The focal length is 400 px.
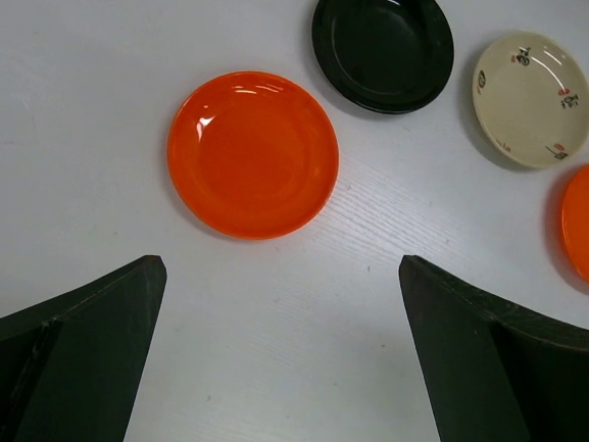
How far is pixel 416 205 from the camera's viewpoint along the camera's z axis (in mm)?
395

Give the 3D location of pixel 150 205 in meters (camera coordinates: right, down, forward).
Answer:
(-0.122, -0.013, 0.340)

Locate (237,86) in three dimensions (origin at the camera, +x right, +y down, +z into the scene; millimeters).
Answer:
(-51, -120, 355)

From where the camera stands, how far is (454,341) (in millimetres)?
101

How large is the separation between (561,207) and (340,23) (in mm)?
297

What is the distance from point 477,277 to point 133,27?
1.322 feet

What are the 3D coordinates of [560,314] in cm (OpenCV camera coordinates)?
(28.4, 10.0, 42.0)

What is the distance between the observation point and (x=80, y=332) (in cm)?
9.3

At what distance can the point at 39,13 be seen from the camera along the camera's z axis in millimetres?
335

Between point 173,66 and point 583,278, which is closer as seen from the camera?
point 173,66

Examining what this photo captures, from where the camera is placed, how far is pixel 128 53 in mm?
348

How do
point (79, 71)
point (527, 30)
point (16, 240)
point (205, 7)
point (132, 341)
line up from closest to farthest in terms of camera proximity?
point (132, 341), point (16, 240), point (79, 71), point (205, 7), point (527, 30)

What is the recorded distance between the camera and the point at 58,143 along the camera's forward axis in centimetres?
32.8

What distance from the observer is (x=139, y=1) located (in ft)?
1.162

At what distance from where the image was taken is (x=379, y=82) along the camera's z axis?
39.1cm

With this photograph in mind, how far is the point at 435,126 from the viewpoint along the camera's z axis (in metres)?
0.408

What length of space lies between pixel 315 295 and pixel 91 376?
276 millimetres

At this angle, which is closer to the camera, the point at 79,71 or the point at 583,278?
the point at 79,71

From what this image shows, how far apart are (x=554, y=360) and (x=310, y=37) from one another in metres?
0.384

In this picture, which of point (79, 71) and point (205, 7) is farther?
point (205, 7)

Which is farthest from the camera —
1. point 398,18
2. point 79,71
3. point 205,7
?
point 398,18

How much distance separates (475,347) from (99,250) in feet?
1.022

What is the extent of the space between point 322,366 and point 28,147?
0.310 m
